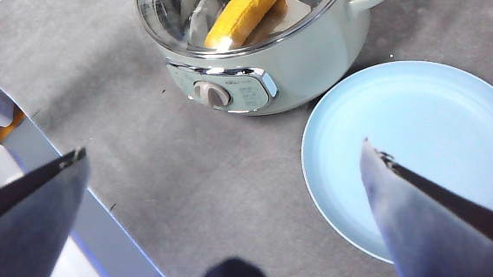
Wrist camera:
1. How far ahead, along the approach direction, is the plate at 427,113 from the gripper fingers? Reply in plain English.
In the gripper's forward direction, the gap from the tips to the plate at 427,113 measures 242 mm.
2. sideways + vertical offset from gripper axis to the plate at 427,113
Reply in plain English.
To center the plate at 427,113 on the tool axis, the gripper moves 200 mm right and 100 mm down.
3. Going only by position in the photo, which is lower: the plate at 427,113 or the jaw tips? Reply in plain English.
The jaw tips are lower in the photo.
